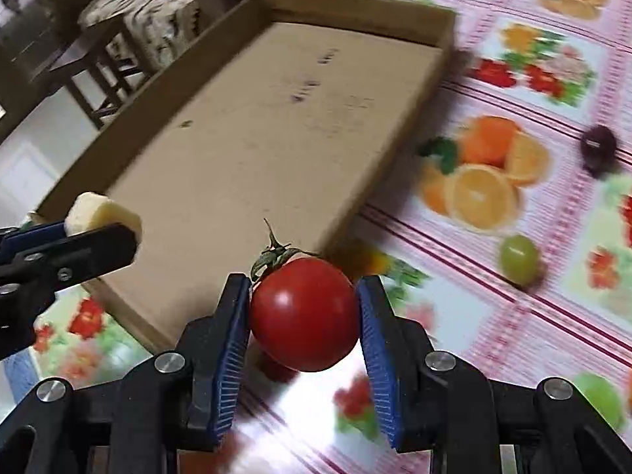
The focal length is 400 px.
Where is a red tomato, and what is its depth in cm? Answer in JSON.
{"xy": [303, 305], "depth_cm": 10.3}
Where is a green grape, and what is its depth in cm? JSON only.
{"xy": [518, 256], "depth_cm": 17.0}
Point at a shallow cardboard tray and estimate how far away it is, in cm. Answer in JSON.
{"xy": [284, 113], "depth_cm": 29.4}
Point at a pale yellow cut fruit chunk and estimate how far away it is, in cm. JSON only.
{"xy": [95, 211], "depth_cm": 15.9}
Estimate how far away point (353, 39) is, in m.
0.33
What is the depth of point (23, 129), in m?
2.34
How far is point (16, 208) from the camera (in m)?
1.77
